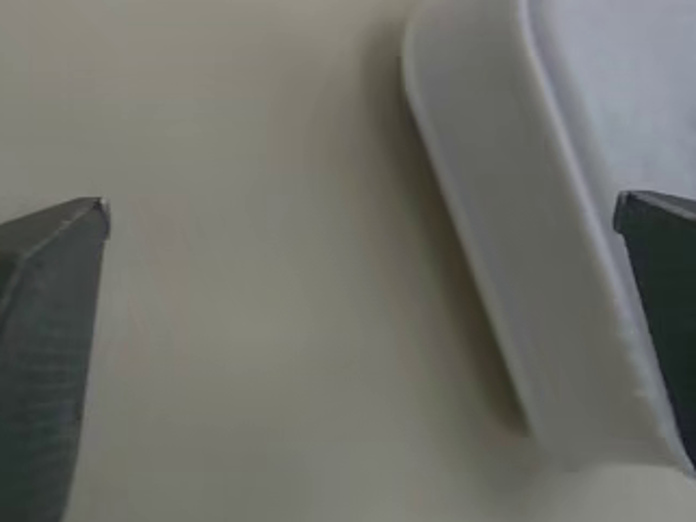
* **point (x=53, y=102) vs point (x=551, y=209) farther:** Point (x=551, y=209)
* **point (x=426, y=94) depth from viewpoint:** 13 centimetres
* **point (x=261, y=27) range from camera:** 12 centimetres
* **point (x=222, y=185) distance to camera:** 11 centimetres
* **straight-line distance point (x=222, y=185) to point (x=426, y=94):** 4 centimetres
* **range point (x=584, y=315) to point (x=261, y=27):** 6 centimetres
